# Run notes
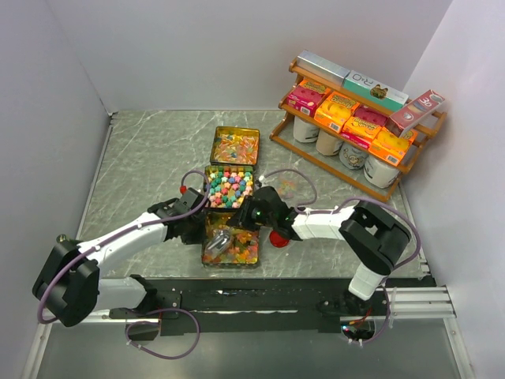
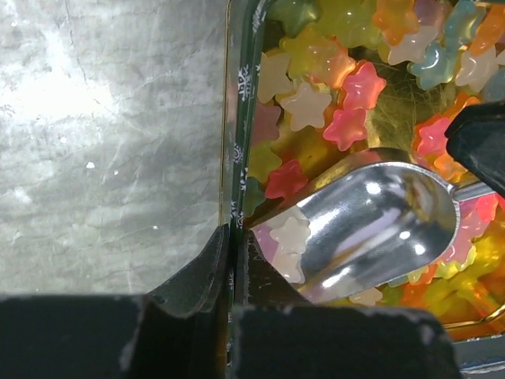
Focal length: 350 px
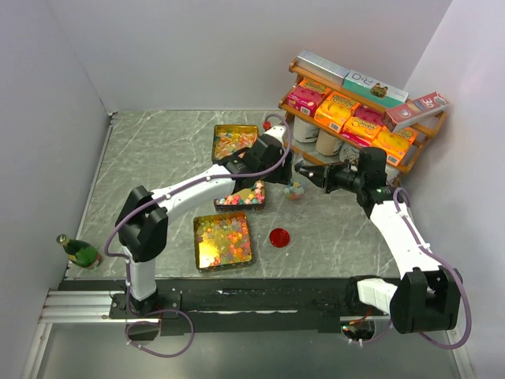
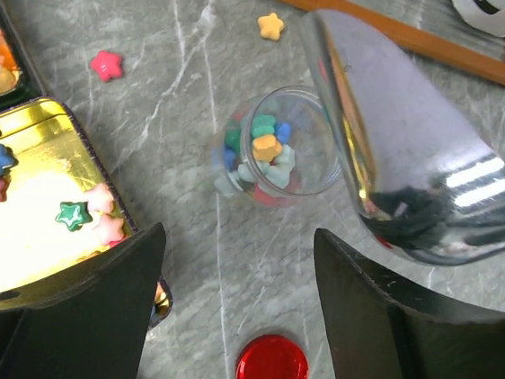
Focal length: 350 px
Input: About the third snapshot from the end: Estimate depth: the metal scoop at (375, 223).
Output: 7 in
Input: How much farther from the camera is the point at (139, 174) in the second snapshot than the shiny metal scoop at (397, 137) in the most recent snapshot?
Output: 3 in
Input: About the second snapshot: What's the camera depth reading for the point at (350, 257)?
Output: 7 in
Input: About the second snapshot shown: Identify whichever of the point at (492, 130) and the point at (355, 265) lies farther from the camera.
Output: the point at (355, 265)
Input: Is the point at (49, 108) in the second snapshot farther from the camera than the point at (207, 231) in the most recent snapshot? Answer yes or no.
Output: no
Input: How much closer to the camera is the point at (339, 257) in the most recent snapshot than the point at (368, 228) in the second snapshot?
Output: 3 in
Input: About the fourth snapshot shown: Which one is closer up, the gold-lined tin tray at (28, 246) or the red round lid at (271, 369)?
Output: the gold-lined tin tray
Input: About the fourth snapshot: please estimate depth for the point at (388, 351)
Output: 3 in
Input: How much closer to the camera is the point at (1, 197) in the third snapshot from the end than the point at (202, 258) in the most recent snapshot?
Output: 6 in
